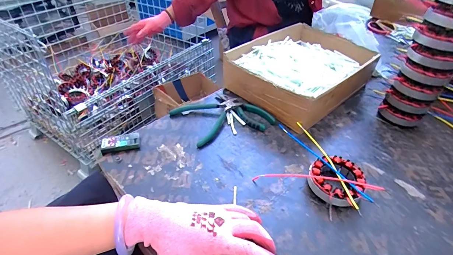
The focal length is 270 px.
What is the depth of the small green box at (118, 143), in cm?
49.9
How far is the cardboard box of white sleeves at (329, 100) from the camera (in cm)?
66.2
